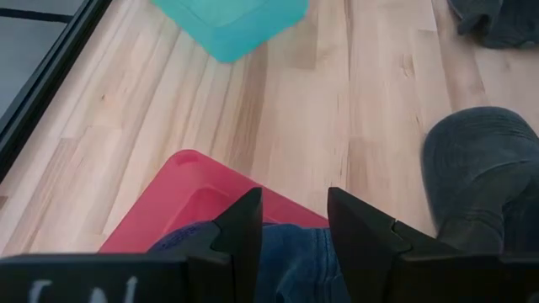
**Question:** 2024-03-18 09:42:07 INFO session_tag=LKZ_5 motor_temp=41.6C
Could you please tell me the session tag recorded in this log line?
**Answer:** The session tag is LKZ_5.

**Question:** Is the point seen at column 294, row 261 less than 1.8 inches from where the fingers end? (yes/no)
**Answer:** no

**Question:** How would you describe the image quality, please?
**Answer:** Evenly lit but slightly soft

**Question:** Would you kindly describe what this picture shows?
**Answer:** A black two-fingered gripper is over a light wooden surface with a red container, a turquoise container and several pieces of dark blue or grey fabric.

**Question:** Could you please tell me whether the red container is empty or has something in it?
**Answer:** The red container has dark blue fabric in it.

